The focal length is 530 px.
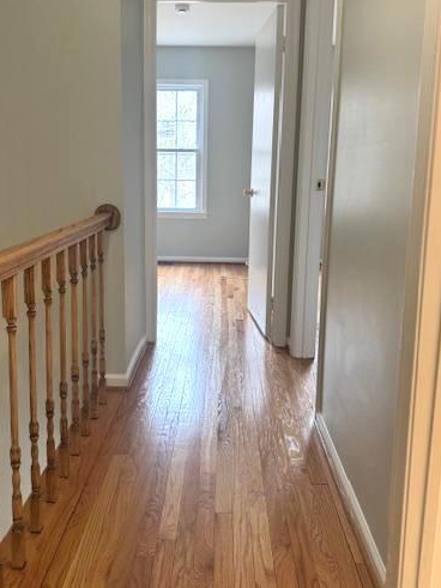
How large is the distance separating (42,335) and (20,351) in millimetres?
162

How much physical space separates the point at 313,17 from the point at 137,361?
7.15 ft

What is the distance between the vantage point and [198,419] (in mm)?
2495

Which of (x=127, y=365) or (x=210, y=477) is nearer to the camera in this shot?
(x=210, y=477)

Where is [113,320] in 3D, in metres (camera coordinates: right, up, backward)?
(-0.55, -0.13, -2.72)

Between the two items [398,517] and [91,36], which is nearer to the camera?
[398,517]

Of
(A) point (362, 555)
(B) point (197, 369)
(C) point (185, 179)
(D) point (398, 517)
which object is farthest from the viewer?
(C) point (185, 179)

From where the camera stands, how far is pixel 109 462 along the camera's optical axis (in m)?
2.11

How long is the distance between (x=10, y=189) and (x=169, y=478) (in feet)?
5.11

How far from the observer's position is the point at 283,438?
2.36 metres

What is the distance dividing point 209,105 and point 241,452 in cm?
481

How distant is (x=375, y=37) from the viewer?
1.64 metres

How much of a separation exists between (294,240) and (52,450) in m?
2.01

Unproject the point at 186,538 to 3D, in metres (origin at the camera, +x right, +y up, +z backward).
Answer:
(-0.11, -0.76, -1.71)

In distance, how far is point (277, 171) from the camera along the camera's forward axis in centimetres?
332

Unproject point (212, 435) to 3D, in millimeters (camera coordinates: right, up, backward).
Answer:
(-35, -612, -2359)

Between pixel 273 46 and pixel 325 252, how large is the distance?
172cm

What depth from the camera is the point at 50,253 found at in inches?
66.7

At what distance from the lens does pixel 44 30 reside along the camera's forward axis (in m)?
2.42

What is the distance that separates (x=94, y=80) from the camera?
8.11ft

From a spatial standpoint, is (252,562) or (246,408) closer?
(252,562)

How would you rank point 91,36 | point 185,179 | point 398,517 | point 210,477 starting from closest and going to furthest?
point 398,517
point 210,477
point 91,36
point 185,179

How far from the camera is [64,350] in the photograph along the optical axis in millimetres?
1903
